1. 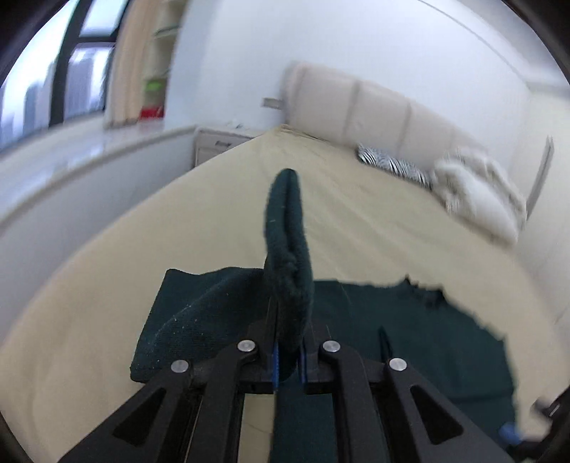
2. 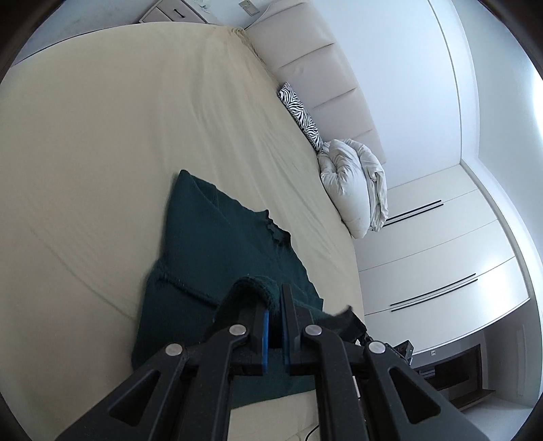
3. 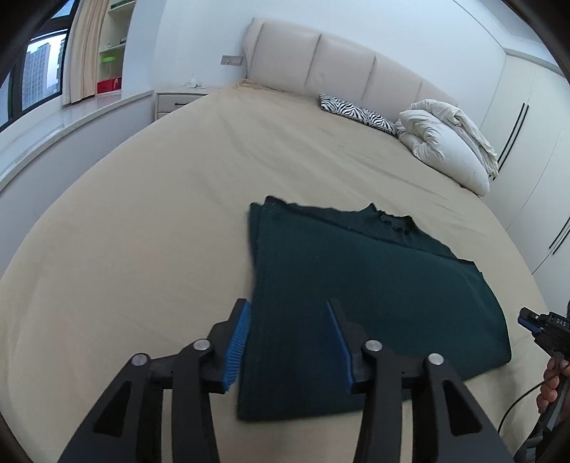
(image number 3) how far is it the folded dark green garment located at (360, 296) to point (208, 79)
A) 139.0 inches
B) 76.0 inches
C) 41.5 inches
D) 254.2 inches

B)

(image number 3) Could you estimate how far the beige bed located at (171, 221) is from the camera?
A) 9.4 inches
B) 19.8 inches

A)

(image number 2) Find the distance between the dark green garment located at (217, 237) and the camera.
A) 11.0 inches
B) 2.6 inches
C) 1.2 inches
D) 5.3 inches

A)

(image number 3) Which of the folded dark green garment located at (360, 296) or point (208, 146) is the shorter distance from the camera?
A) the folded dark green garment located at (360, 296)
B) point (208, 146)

A)

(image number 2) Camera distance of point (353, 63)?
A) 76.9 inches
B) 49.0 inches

B)

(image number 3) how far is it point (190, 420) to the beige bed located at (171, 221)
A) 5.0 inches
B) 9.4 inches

B)

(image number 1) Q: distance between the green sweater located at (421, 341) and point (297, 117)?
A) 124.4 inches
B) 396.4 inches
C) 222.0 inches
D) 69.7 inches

D)

